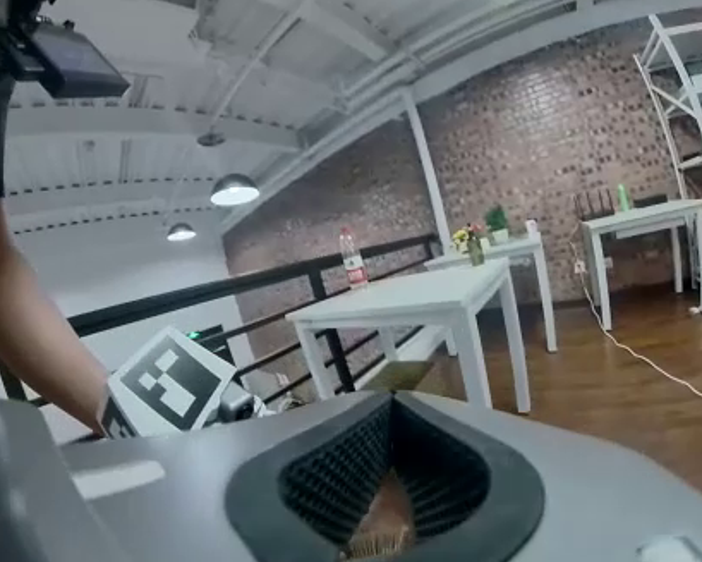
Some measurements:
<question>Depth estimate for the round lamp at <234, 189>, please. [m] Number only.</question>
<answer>2.46</answer>
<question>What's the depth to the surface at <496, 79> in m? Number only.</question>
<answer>1.74</answer>
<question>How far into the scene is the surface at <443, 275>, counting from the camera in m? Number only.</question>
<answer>1.00</answer>
